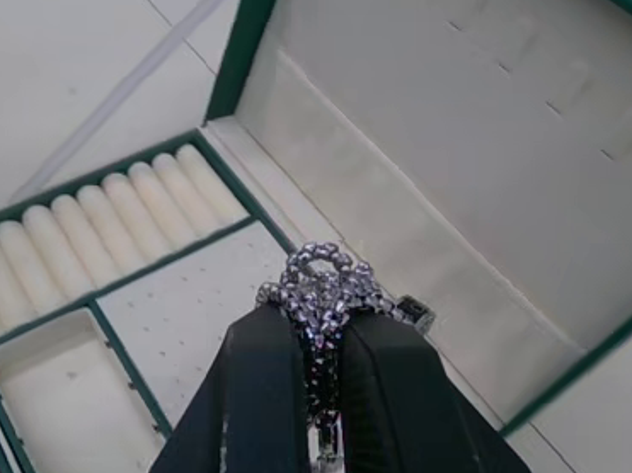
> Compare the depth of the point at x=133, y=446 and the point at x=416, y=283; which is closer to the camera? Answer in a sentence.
Of the point at x=133, y=446 and the point at x=416, y=283, the lower depth value goes to the point at x=133, y=446.
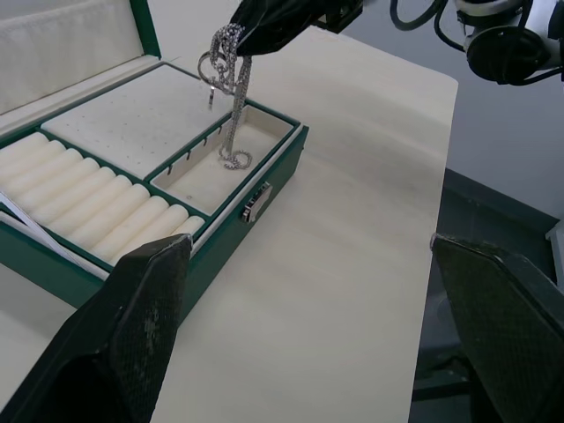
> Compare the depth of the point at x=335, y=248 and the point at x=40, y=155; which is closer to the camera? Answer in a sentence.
Of the point at x=335, y=248 and the point at x=40, y=155, the lower depth value goes to the point at x=40, y=155.
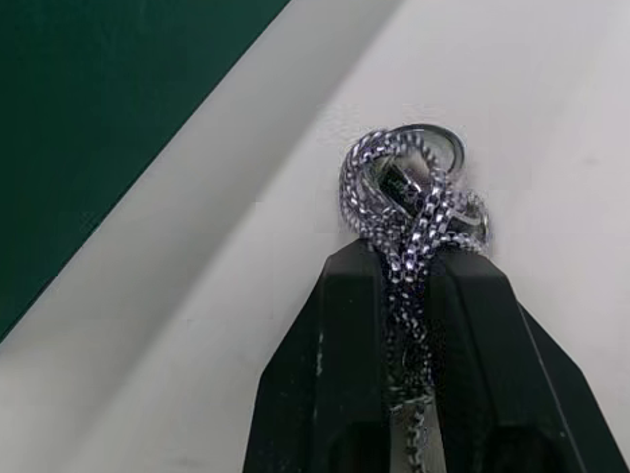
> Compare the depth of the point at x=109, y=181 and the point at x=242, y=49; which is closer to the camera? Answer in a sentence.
Of the point at x=109, y=181 and the point at x=242, y=49, the lower depth value goes to the point at x=109, y=181.
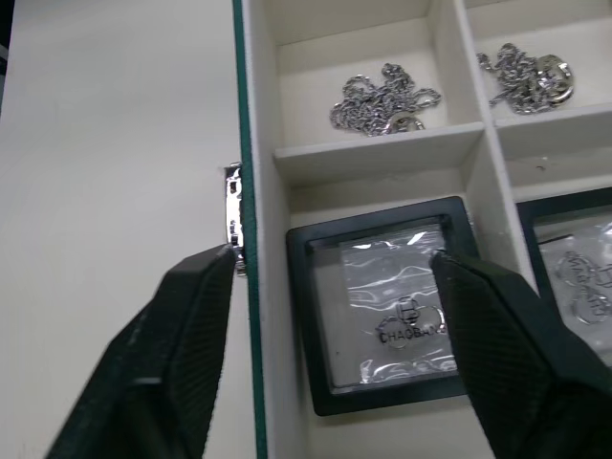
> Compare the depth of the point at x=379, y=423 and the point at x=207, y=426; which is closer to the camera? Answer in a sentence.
Of the point at x=379, y=423 and the point at x=207, y=426, the lower depth value goes to the point at x=207, y=426.
